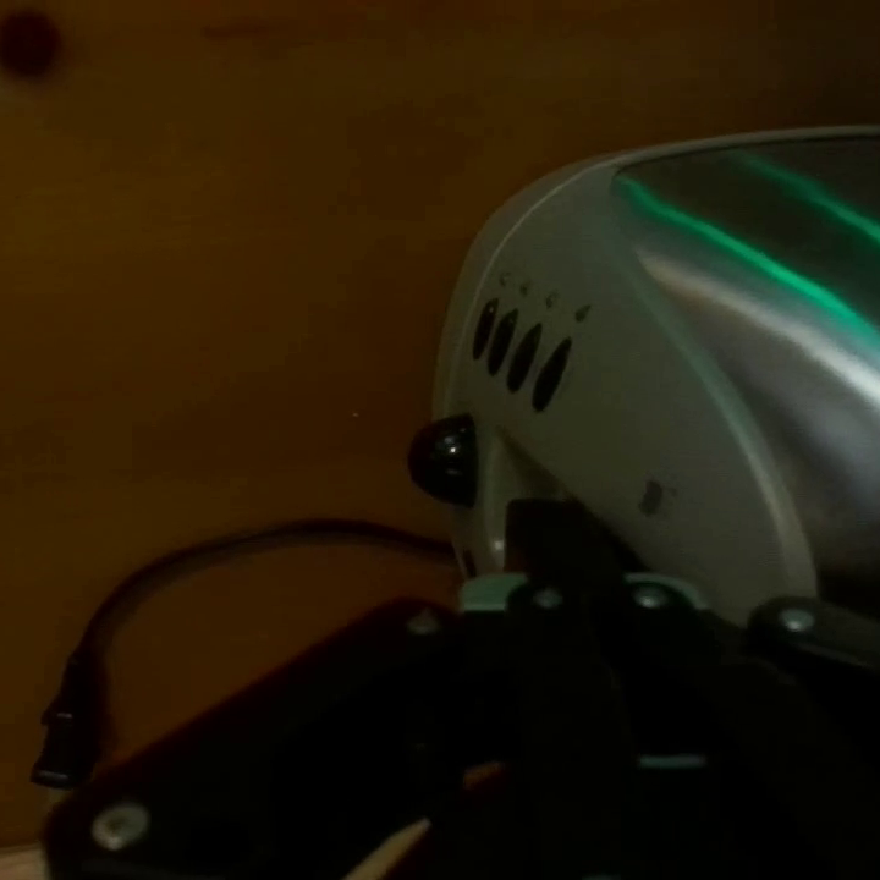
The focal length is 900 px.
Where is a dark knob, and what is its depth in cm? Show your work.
Pixel: (443, 454)
Edges: (443, 419), (443, 500)
Span in pixels = 500 - 419 = 81 px
Physical span ≈ 2.1 cm
Depth = focal length · physical span / span in pixels = 900 · 2.1 / 81 = 23.3 cm
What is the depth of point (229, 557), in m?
0.31
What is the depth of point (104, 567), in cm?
30.9
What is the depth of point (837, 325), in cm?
15.3
